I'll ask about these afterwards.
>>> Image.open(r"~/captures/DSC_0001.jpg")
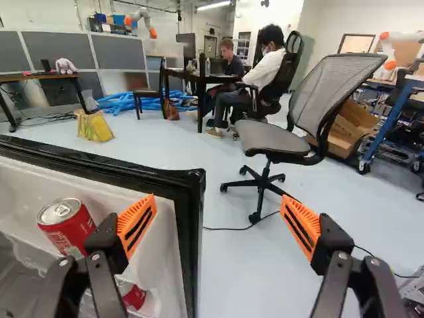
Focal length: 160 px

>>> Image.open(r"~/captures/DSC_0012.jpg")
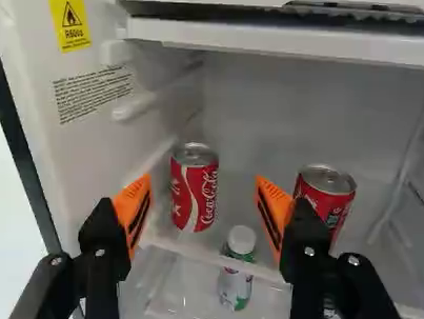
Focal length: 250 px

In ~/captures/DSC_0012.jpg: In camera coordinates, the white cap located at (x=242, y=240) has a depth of 36 centimetres.
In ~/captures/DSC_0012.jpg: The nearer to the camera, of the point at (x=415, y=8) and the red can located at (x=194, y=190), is the point at (x=415, y=8).
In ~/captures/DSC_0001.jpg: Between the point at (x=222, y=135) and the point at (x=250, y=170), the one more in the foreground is the point at (x=250, y=170).
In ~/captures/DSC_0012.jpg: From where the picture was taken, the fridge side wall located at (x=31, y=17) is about 14 centimetres away.
